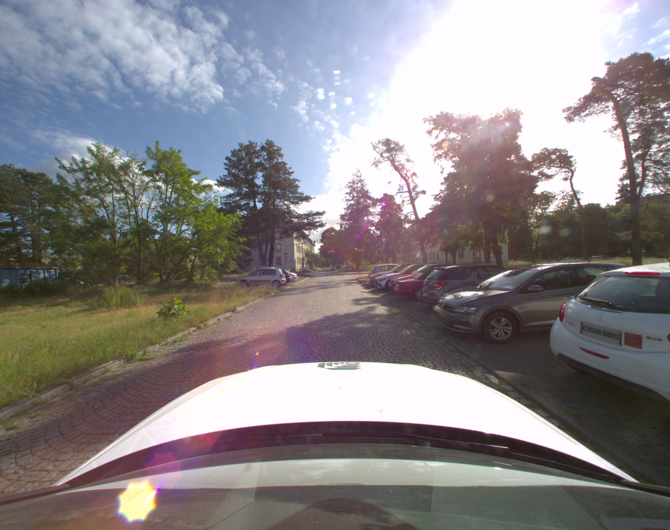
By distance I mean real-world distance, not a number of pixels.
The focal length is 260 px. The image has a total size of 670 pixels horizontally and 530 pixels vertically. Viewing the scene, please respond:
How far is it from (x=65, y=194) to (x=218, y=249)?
9.42 m

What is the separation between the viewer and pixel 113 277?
15910 mm

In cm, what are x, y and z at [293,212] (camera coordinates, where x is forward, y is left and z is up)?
(4115, 655, 823)

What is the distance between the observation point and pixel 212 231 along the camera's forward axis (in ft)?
60.8

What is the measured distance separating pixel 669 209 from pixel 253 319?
64.7 metres

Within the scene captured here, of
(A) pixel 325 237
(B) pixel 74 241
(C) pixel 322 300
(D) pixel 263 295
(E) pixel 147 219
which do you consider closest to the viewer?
(C) pixel 322 300

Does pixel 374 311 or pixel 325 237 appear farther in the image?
pixel 325 237

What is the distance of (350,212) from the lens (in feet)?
203

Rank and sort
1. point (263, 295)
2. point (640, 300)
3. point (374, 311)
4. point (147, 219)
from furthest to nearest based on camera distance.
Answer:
1. point (147, 219)
2. point (263, 295)
3. point (374, 311)
4. point (640, 300)

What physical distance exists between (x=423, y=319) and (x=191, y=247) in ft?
53.1

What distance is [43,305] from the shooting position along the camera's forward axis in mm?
11653

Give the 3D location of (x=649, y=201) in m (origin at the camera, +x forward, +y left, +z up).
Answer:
(40.72, -49.31, 9.86)

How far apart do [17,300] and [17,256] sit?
45665 mm

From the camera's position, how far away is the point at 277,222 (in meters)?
39.0

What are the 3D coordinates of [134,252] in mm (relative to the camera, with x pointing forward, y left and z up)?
(19016, 14655, 872)

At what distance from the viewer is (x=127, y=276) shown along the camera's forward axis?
64.6 feet

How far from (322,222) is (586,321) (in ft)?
120

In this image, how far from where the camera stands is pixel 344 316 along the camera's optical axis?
25.2 feet

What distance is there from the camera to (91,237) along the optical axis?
16710mm

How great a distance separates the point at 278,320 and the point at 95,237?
17094 millimetres

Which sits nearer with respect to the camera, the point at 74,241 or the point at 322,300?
the point at 322,300

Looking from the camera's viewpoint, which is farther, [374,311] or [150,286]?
[150,286]

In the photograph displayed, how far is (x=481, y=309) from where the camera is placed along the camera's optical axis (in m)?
5.00
